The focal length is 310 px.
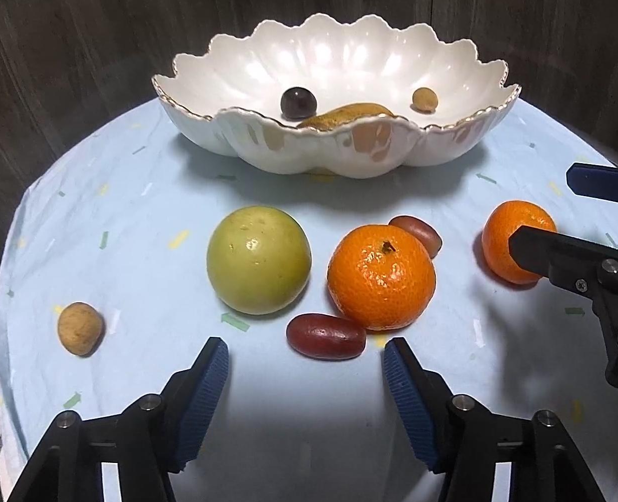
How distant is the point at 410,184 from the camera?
7.47 inches

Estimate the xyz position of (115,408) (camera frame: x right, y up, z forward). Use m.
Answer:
(-0.092, -0.073, 0.111)

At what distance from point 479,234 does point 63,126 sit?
484 mm

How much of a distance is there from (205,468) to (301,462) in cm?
4.0

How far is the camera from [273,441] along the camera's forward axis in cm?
10.5

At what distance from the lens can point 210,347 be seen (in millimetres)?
108

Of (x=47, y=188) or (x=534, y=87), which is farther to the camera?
(x=534, y=87)

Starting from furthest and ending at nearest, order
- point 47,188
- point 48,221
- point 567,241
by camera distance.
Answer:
1. point 47,188
2. point 48,221
3. point 567,241

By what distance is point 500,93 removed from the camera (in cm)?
16.6

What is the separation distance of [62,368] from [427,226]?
8.52 inches

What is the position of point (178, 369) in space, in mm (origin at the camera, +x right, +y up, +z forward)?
(-60, -54, 124)

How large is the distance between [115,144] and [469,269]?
0.331 metres

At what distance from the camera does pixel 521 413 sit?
98 mm

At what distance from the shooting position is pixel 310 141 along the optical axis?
13.5cm

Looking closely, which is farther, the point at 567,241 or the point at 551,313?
the point at 551,313

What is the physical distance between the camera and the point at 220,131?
14.3 centimetres

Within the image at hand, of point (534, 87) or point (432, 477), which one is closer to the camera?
point (432, 477)

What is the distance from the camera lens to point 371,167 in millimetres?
148

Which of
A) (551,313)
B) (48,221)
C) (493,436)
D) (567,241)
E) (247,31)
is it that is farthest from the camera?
(247,31)

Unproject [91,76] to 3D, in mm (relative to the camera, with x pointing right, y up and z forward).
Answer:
(-304, 251, 301)

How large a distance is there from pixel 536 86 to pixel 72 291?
2.020ft

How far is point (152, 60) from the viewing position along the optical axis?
0.381 m

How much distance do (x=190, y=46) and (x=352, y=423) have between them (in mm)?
591
